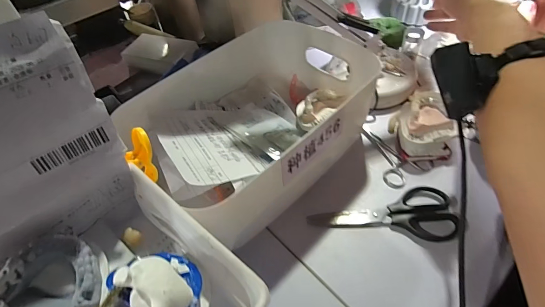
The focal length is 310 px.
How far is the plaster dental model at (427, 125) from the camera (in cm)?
42.0
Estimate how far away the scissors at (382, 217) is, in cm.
37.4
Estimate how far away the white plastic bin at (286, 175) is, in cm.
41.4
